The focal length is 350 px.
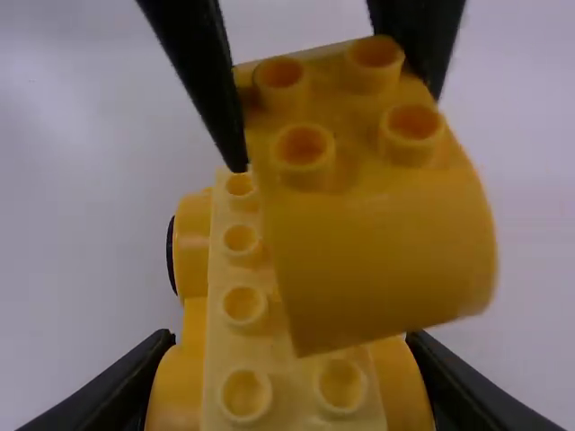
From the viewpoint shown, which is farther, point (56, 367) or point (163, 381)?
point (56, 367)

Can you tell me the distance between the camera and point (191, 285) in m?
0.089

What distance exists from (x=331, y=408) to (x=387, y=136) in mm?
45

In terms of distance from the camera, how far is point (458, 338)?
0.108 m

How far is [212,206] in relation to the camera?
92 millimetres

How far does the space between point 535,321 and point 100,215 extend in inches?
6.28

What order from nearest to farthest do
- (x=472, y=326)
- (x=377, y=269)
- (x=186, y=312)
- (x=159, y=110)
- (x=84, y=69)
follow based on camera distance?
(x=377, y=269) < (x=186, y=312) < (x=472, y=326) < (x=159, y=110) < (x=84, y=69)

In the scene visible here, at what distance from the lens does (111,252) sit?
12.8 centimetres

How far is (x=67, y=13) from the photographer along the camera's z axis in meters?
0.259

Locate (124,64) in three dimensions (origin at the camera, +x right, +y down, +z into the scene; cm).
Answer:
(-10.0, -9.5, 21.3)

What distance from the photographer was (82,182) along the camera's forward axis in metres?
0.150

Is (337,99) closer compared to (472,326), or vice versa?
(337,99)

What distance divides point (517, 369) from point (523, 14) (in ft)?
0.878

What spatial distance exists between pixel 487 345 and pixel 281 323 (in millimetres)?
75

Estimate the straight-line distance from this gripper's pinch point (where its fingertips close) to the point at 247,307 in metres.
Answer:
0.031

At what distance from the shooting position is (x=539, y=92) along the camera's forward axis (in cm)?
19.3

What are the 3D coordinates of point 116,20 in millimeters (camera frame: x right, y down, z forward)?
(-125, -144, 252)

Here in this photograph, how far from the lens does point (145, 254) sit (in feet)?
0.419

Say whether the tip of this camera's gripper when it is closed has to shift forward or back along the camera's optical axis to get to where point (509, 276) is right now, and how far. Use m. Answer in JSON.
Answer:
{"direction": "forward", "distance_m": 0.026}

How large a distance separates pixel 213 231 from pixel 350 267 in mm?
40

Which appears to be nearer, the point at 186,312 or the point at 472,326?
the point at 186,312

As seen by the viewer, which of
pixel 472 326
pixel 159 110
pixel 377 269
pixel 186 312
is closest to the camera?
pixel 377 269

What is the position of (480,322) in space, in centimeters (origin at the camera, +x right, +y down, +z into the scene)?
(6.1, 3.3, 11.1)

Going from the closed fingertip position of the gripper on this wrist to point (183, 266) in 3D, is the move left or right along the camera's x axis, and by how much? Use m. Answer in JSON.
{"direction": "left", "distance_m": 0.027}

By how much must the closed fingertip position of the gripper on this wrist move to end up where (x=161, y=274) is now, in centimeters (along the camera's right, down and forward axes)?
(-4.5, -1.6, 2.8)

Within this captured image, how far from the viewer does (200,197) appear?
0.310 ft

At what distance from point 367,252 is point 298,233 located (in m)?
0.011
